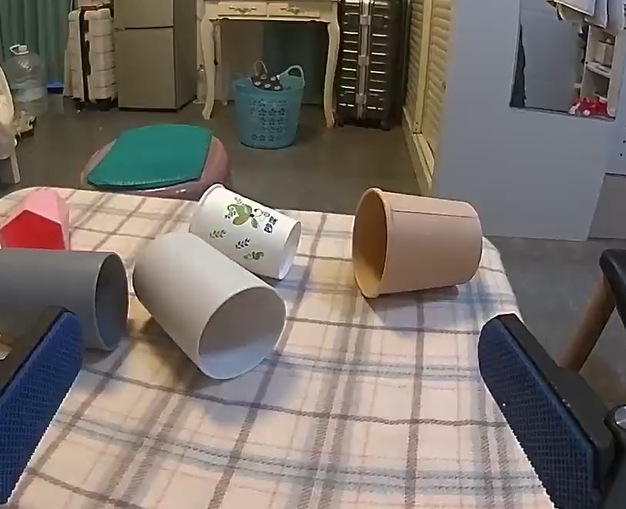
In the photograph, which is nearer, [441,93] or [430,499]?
[430,499]

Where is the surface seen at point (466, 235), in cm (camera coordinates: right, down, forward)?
(12.2, -1.2, 36.7)

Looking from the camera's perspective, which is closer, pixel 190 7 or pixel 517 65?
pixel 517 65

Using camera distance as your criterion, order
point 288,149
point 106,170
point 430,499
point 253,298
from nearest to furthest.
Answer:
1. point 430,499
2. point 253,298
3. point 106,170
4. point 288,149

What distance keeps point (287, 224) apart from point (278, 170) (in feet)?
5.316

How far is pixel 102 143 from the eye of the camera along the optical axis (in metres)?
2.162

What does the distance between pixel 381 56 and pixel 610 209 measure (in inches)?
55.85

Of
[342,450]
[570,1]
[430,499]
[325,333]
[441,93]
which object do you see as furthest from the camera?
[441,93]

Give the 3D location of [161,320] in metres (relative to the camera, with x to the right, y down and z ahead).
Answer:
(-0.103, 0.048, 0.315)

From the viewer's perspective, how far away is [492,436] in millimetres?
270

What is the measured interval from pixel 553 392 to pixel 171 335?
270 mm

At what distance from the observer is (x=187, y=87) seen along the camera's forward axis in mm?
2732

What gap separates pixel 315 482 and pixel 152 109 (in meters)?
2.798

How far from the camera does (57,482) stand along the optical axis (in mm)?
220

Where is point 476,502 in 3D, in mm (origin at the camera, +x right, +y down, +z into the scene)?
(91, 141, 229)

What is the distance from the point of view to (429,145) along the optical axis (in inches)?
69.51

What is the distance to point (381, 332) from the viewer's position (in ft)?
1.175

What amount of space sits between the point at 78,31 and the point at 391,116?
6.482 feet

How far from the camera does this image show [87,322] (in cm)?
28.4

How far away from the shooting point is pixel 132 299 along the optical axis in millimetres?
372

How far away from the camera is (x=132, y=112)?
104.54 inches

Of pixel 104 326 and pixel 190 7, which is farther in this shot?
pixel 190 7

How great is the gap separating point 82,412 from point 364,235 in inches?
10.73
